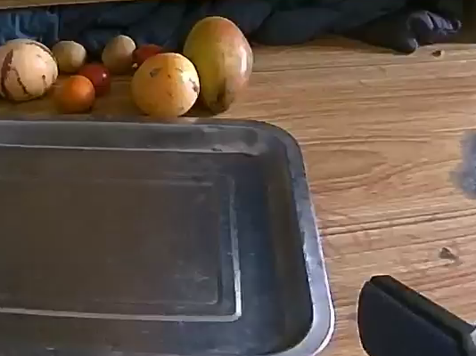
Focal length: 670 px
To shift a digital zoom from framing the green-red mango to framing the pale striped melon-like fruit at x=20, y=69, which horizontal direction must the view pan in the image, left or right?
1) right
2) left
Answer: 2)
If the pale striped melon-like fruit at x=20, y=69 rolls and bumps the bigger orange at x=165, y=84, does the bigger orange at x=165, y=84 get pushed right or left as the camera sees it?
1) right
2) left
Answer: 1)
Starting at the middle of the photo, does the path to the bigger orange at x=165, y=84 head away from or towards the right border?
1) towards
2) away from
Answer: 2)
